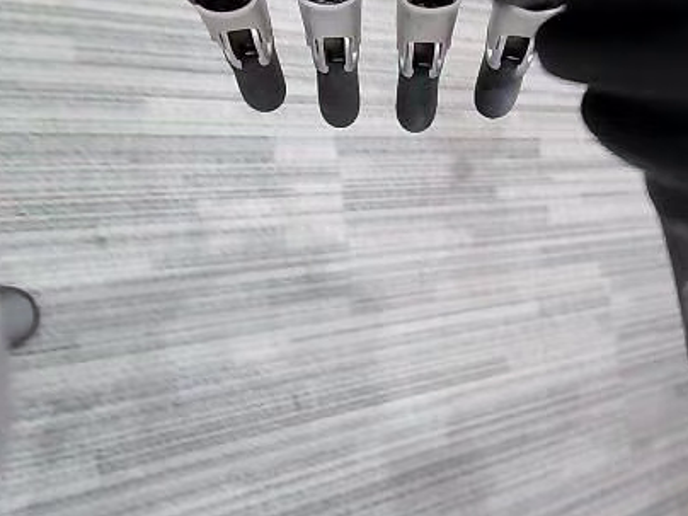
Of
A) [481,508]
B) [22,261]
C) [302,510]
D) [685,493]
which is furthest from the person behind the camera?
[685,493]

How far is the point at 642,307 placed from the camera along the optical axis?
0.84 m

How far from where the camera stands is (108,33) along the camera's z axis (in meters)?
0.58

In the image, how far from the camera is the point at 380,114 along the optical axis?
0.69 metres

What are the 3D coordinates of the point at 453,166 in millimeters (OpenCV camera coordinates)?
(159, -133, 730)

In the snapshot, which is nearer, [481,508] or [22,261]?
[22,261]

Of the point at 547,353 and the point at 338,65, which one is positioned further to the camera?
the point at 547,353

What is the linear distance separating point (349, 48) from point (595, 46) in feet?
0.30

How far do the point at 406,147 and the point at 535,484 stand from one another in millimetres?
506

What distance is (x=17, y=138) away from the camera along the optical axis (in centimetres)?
54.5

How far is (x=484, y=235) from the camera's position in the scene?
737mm

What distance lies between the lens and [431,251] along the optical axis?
70.2cm

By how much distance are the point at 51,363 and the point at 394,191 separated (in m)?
0.42

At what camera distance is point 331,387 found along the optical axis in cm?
63.2

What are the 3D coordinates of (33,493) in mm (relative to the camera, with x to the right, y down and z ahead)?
(-285, 217, 523)

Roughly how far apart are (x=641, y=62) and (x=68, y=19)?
64.1 cm

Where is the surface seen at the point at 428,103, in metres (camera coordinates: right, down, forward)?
(0.028, -0.050, 0.164)

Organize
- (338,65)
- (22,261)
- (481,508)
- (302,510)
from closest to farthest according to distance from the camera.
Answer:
(338,65) < (22,261) < (302,510) < (481,508)

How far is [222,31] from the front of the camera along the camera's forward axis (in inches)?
5.12

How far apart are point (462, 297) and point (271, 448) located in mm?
312

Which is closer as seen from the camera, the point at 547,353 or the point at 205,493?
the point at 205,493

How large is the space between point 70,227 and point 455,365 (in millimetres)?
481

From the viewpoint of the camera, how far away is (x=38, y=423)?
0.53 meters
